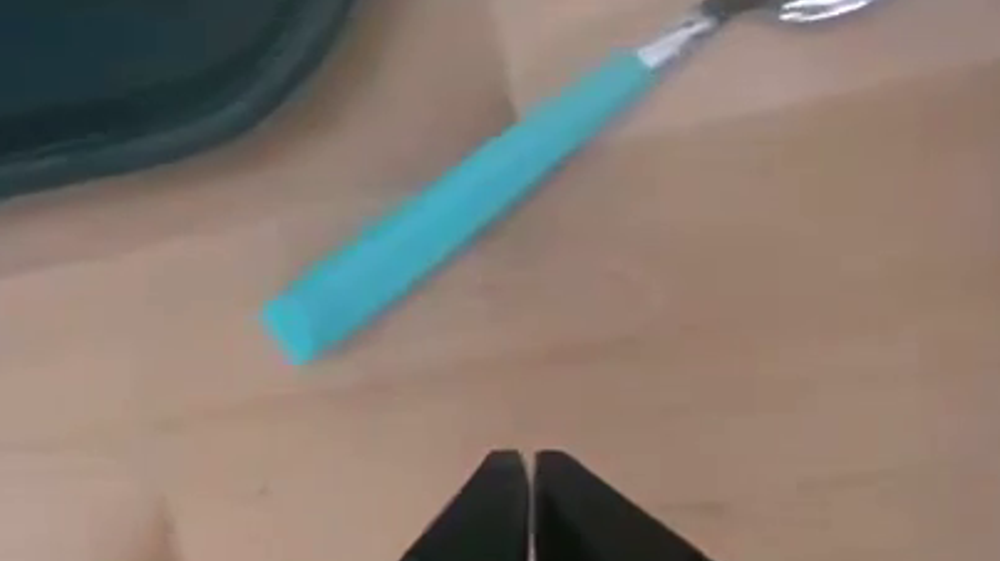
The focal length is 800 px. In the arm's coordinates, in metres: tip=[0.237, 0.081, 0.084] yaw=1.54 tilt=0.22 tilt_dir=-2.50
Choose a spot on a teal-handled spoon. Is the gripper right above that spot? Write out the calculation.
Teal-handled spoon: pixel (487, 184)
Where the gripper would land: (553, 346)
Offset right in the picture ≈ -0.017 m
Offset up in the picture ≈ 0.040 m
Picture right, in the arm's axes = (cos(yaw), sin(yaw)) = (cos(1.54), sin(1.54)) = (0.031, 1.000)
Picture up, in the arm's axes = (-sin(yaw), cos(yaw)) = (-1.000, 0.031)
Move = offset right × picture right + offset up × picture up = -0.017 × (0.031, 1.000) + 0.040 × (-1.000, 0.031) = (-0.041, -0.016) m
Goal = tip + move = (0.237, 0.081) + (-0.041, -0.016) = (0.196, 0.065) m
Distance to move = √((-0.041)² + (-0.016)²) = 0.044 m
Lined up (within 0.02 m)? 0.044 ≥ 0.02, so no
